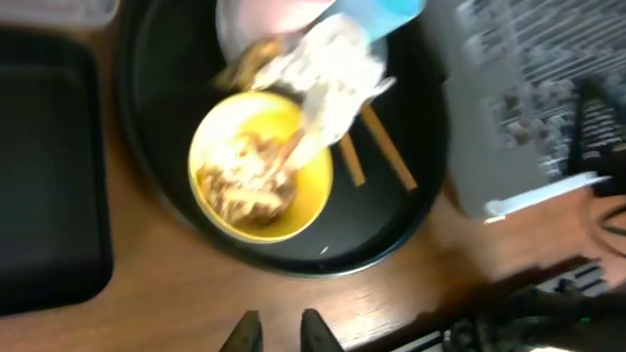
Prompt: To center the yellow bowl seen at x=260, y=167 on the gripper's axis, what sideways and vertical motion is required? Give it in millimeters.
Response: 22 mm left; 44 mm down

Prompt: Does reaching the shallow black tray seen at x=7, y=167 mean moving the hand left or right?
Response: left

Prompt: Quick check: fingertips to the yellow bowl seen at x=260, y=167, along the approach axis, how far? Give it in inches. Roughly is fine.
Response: about 9 in

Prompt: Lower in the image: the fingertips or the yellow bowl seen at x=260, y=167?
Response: the fingertips

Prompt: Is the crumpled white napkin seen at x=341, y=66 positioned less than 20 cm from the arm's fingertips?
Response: no

